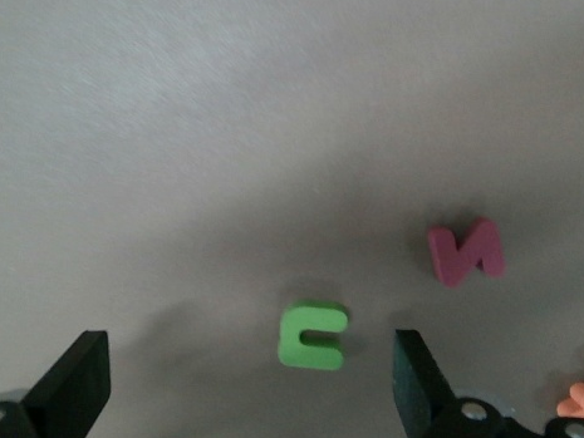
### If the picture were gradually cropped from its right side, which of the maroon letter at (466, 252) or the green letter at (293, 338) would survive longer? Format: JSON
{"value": "the green letter"}

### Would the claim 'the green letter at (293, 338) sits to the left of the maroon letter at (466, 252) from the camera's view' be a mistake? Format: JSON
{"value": "no"}

